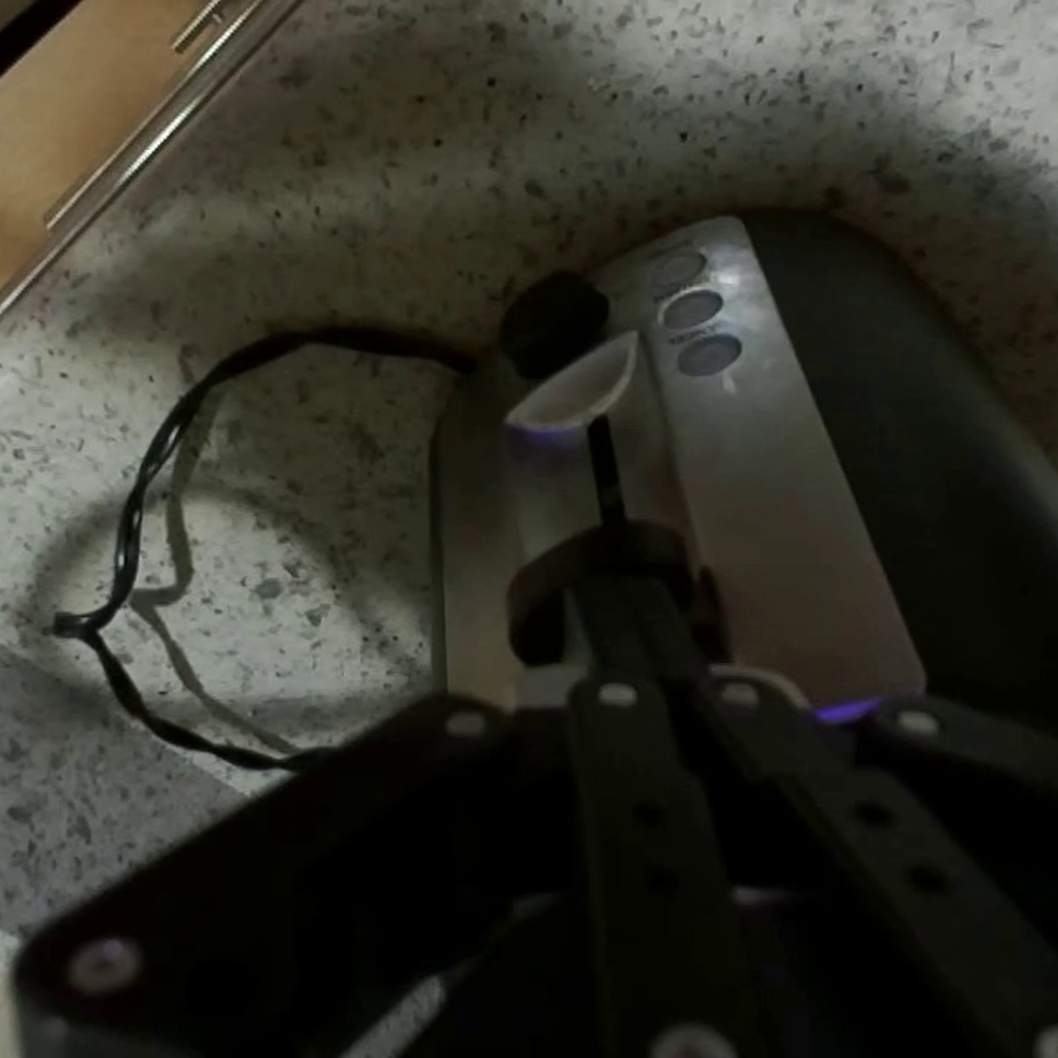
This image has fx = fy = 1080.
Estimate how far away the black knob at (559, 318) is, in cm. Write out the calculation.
Physical size ≈ 2.8 cm
Endpoints: (506, 354), (600, 291)
Size in the image = √((600 - 506)² + (354 - 291)²) = 113 px
Distance from the camera = focal length × physical size / size in the image = 1080 × 2.8 / 113 = 26.8 cm
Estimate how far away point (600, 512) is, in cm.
24.0
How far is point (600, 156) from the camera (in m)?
0.290
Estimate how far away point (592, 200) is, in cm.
29.7
